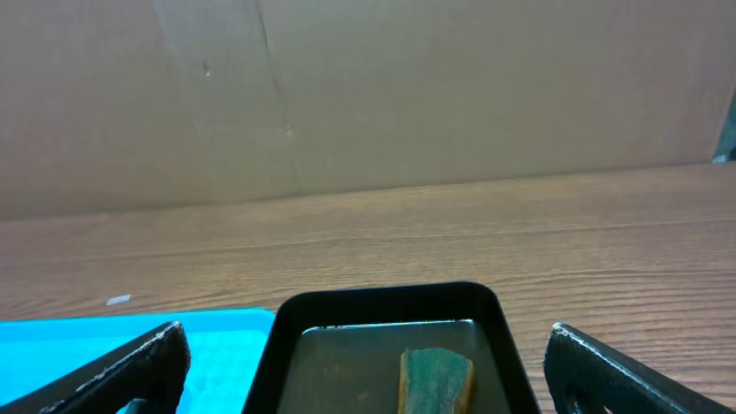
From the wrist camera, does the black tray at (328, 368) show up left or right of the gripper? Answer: Left
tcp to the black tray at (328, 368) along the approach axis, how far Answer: About 15 cm
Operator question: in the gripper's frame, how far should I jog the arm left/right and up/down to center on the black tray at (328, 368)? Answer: 3 cm to the left and 18 cm down
